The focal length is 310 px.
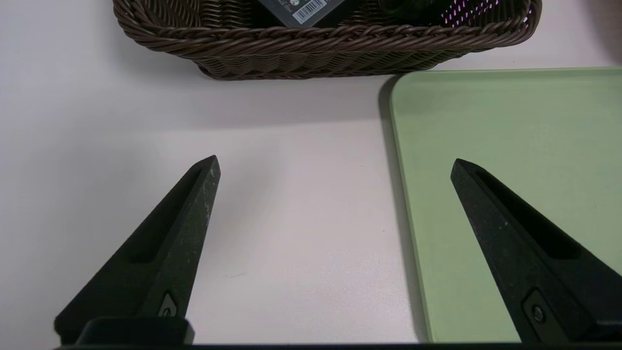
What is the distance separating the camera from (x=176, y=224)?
83mm

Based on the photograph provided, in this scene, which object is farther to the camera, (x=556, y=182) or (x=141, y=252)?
(x=556, y=182)

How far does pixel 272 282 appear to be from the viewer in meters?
0.254

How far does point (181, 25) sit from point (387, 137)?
205 mm

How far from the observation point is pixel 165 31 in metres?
0.191

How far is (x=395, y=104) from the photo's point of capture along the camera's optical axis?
0.303 metres

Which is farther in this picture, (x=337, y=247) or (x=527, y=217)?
(x=337, y=247)

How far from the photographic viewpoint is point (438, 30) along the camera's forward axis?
217 mm

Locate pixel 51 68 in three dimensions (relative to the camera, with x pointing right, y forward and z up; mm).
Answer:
(-235, 281, 98)

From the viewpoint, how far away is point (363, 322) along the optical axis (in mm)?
253

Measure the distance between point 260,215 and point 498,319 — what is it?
8.72 inches

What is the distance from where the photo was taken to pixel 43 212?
248 mm

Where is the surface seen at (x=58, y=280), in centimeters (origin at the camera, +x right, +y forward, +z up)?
(-19.3, 23.7, -7.9)

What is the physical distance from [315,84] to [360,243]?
6.17 inches

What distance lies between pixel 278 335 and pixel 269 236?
0.077 meters

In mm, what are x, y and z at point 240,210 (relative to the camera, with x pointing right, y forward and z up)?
(-59, 266, -28)

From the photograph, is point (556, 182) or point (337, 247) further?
point (556, 182)

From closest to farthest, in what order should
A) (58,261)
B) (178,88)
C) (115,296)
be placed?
(115,296) < (58,261) < (178,88)

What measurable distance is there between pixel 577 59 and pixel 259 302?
0.431 m

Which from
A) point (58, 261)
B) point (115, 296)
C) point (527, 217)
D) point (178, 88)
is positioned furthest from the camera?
point (178, 88)

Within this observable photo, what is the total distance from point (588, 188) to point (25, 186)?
0.513m

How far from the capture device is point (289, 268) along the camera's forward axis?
258mm

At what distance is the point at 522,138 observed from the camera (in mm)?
316
